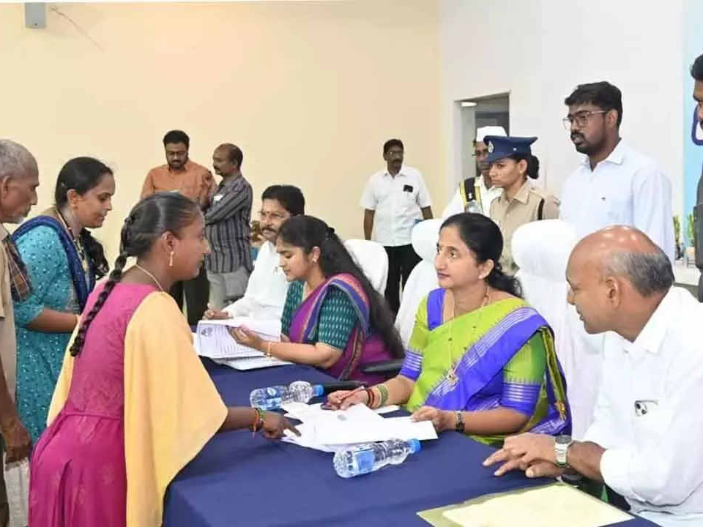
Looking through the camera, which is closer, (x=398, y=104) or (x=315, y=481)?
(x=315, y=481)

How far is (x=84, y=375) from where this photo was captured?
171 cm

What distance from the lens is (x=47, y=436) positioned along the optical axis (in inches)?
68.9

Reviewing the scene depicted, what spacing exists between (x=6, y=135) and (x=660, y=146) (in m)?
4.63

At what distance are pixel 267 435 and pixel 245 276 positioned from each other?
3834 mm

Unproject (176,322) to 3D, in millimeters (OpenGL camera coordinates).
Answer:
(-359, -121, -1666)

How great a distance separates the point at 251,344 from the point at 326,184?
454 cm

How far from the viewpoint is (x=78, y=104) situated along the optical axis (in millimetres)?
6261

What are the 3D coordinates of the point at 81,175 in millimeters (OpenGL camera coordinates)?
(-845, 277, -2550)

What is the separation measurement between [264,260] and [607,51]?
8.97 feet

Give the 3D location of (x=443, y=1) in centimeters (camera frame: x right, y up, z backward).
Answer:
(83, 237, -720)

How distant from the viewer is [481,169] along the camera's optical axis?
4.82 meters

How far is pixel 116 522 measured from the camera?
167 centimetres

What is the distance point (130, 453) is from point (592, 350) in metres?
1.47

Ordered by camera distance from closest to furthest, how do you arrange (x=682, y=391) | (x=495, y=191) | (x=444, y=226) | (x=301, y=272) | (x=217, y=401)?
1. (x=682, y=391)
2. (x=217, y=401)
3. (x=444, y=226)
4. (x=301, y=272)
5. (x=495, y=191)

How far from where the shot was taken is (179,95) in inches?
257

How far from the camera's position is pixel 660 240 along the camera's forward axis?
3000 mm

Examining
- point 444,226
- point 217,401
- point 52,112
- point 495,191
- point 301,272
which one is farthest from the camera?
point 52,112

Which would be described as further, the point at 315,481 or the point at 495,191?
the point at 495,191

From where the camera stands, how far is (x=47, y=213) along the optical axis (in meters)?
2.52

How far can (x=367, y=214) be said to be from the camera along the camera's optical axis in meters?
6.80

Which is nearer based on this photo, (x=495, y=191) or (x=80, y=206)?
(x=80, y=206)

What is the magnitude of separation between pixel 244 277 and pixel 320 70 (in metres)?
2.25
